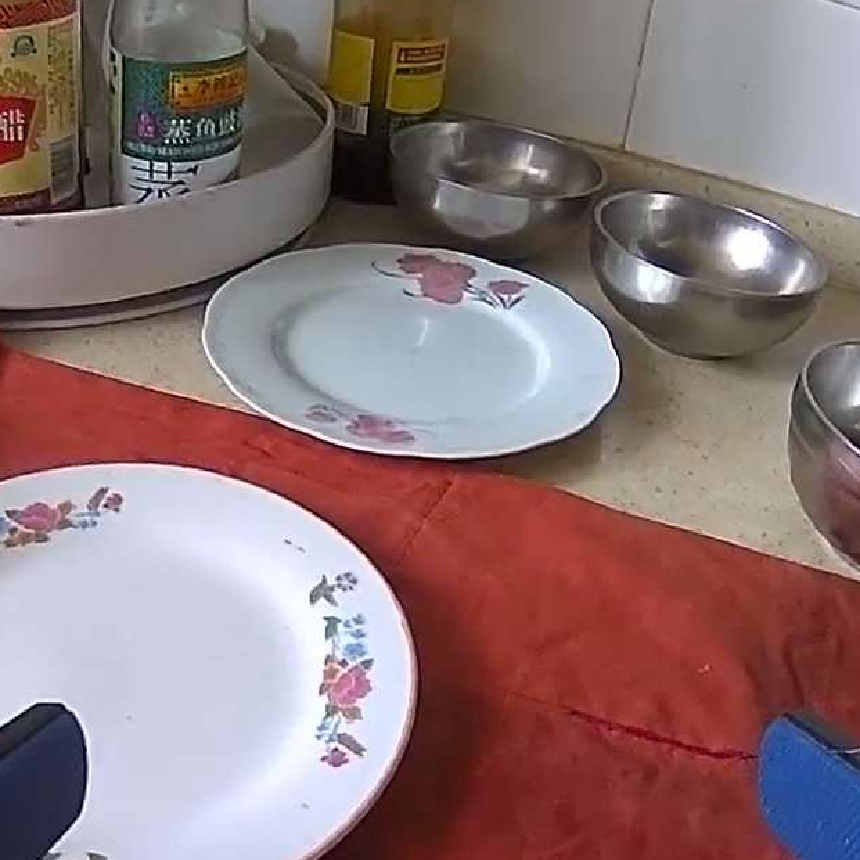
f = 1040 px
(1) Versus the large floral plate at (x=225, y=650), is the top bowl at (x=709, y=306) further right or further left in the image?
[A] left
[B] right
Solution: [B] right
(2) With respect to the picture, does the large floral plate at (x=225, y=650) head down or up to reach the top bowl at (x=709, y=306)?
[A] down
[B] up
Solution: [B] up
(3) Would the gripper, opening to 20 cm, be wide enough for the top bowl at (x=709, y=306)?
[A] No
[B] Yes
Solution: [B] Yes
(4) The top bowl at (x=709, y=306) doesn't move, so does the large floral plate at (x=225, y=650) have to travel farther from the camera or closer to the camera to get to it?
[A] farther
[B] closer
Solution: [A] farther
